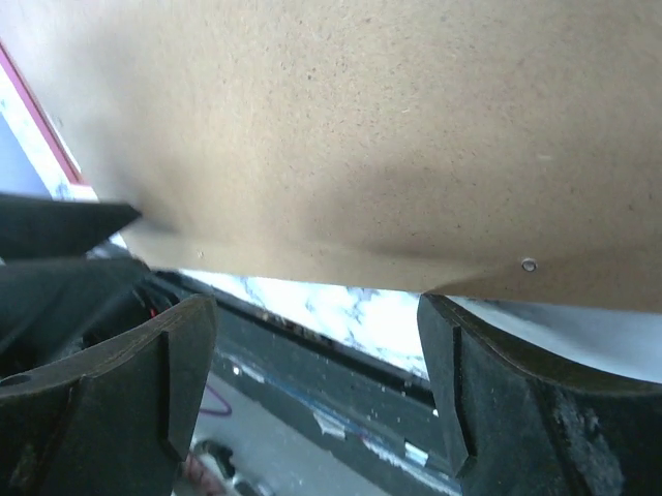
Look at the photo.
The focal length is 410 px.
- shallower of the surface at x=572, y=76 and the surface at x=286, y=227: The surface at x=572, y=76
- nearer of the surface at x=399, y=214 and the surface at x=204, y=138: The surface at x=399, y=214
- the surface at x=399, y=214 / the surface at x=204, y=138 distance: 99 mm
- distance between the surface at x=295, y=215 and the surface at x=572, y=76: 110 mm
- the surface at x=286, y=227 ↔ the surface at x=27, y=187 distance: 646 mm
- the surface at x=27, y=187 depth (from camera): 628 mm
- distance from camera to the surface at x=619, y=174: 93 mm
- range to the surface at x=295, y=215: 171 mm
